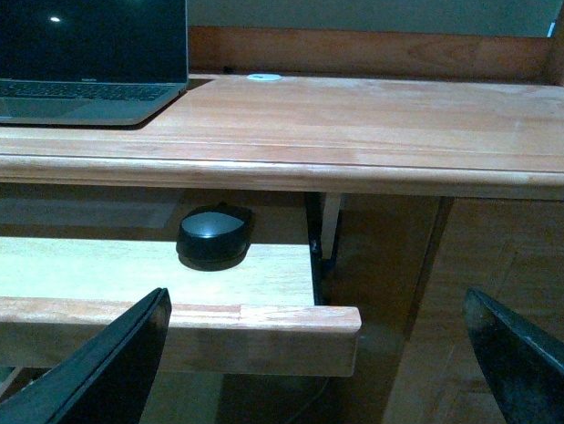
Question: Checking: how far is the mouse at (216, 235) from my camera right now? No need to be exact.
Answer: 0.30 meters

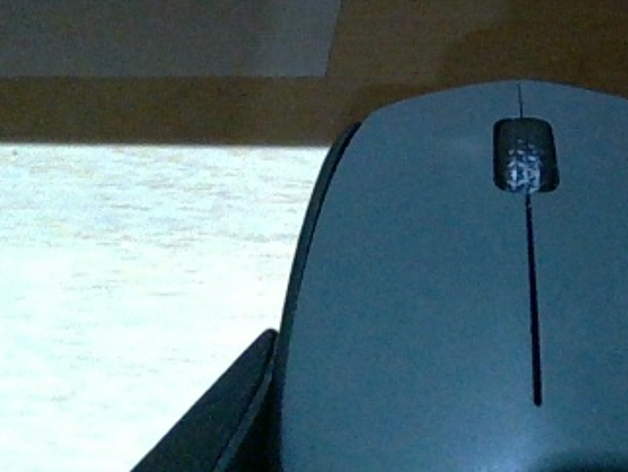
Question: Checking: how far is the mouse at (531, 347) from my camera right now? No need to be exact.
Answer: 0.08 meters

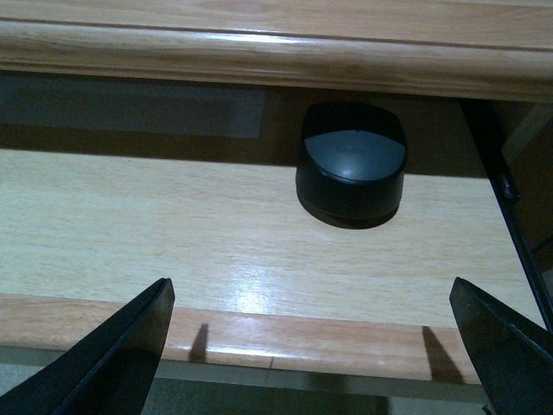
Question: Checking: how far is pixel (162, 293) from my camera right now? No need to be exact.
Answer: 0.10 meters

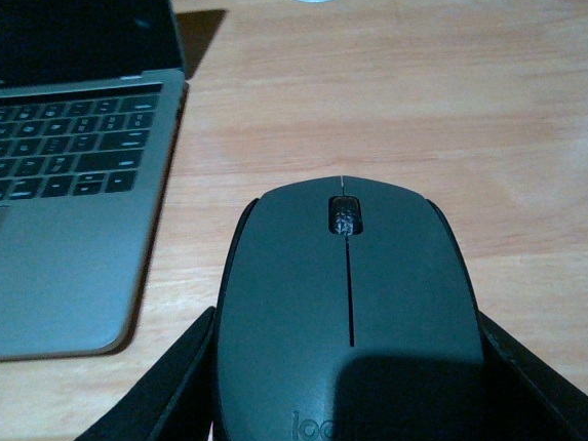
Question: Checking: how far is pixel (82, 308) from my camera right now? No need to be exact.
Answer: 0.19 meters

